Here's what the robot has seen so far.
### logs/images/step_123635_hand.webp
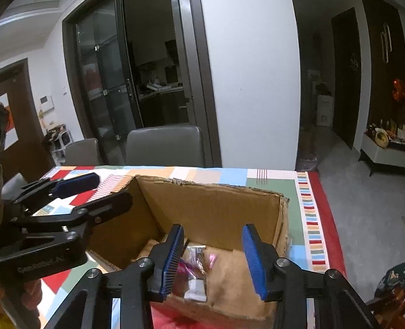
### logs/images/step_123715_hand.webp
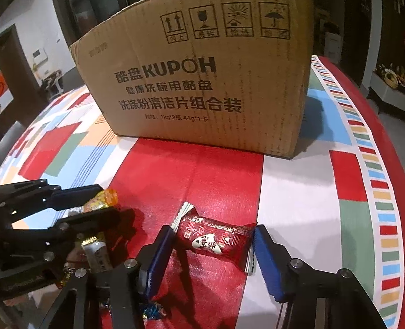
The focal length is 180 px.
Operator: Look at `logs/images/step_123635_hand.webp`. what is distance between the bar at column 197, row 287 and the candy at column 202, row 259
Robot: About 58 millimeters.
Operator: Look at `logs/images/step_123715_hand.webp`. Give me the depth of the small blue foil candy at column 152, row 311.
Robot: It's 87 millimeters away.
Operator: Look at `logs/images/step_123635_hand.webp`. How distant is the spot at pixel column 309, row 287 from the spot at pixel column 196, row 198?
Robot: I'd say 204 millimeters.
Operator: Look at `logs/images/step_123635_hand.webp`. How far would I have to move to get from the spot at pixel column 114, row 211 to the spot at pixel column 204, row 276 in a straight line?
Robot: The distance is about 208 millimeters.
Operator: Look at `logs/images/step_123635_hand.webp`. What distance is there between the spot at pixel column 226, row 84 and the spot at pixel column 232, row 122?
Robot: It comes to 284 millimeters.
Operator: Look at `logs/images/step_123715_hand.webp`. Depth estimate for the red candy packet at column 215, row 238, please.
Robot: 106 millimeters.
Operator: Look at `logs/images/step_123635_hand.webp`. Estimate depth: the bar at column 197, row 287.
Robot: Depth: 227 millimeters.
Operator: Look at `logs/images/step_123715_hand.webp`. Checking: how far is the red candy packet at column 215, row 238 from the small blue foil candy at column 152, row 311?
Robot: I get 69 millimeters.
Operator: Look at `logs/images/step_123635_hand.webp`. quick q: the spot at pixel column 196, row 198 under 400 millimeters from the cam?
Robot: yes
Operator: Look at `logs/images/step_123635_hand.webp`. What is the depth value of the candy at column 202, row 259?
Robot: It's roughly 280 millimeters from the lens.
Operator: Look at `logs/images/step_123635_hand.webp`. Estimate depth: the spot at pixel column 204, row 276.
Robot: About 251 millimeters.
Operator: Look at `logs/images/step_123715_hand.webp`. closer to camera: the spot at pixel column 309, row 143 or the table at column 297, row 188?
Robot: The table at column 297, row 188, by the look of it.
